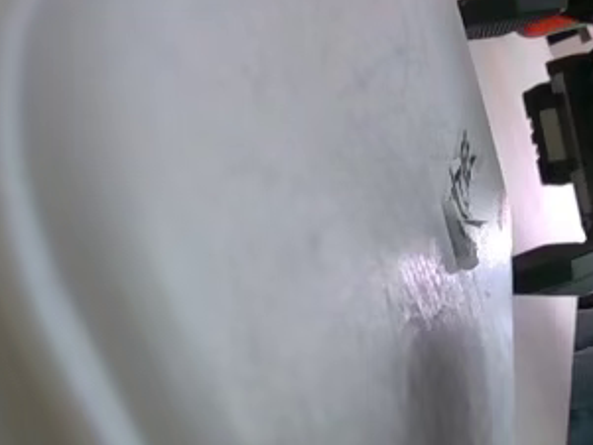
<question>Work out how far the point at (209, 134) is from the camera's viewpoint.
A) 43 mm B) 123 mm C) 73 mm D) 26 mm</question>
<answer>C) 73 mm</answer>
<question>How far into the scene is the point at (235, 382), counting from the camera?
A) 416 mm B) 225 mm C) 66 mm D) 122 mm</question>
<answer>C) 66 mm</answer>
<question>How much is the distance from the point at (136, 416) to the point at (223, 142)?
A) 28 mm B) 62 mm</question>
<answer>A) 28 mm</answer>
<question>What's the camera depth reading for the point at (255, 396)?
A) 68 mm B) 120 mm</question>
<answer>A) 68 mm</answer>
